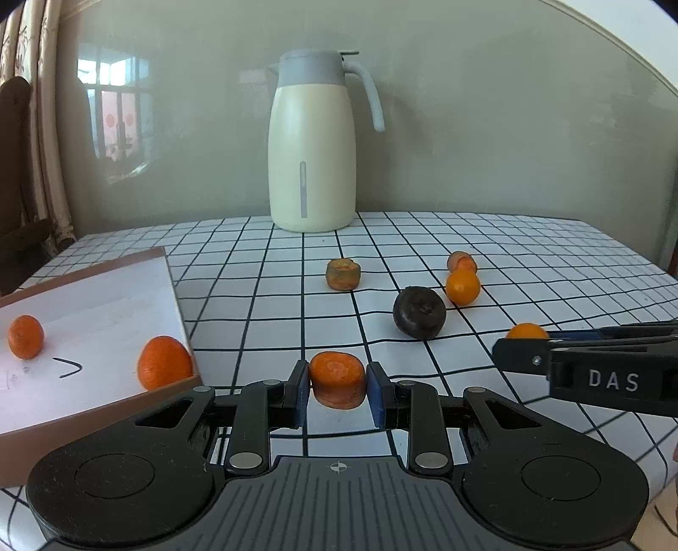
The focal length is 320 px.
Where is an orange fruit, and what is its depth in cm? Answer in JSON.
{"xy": [163, 362], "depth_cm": 16.3}
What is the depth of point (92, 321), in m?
0.243
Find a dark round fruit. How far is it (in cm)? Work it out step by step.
Location: (420, 313)
Opposite edges: (395, 300), (443, 324)
Size in the image = √((443 - 395)² + (324 - 300)²) = 54 px
Physical size ≈ 4.2 cm
Distance from the camera = focal length · physical size / size in the image = 320 · 4.2 / 54 = 24.9 cm
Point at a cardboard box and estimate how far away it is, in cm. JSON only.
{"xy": [97, 314], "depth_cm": 25.2}
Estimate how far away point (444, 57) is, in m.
0.443
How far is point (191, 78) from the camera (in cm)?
42.4
